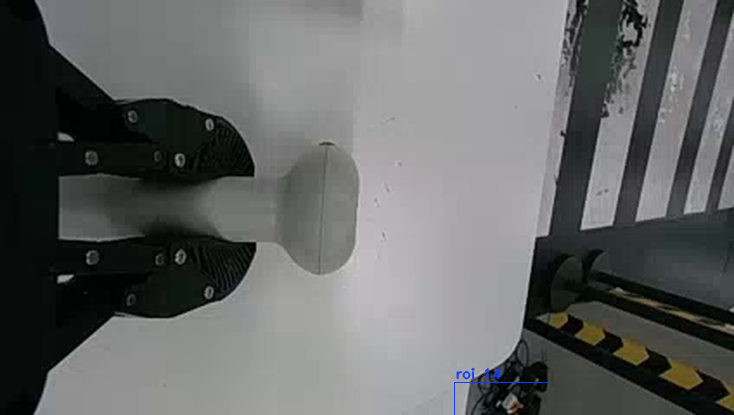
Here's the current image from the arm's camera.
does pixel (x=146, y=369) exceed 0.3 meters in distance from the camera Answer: no
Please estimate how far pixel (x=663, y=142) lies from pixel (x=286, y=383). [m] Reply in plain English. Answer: It's about 3.07 meters.
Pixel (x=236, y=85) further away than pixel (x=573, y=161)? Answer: no
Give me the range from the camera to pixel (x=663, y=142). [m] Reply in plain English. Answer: It's about 2.51 meters away.
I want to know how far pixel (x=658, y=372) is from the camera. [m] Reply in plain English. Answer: 1.65 meters.
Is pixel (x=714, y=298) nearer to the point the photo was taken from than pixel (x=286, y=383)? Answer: no
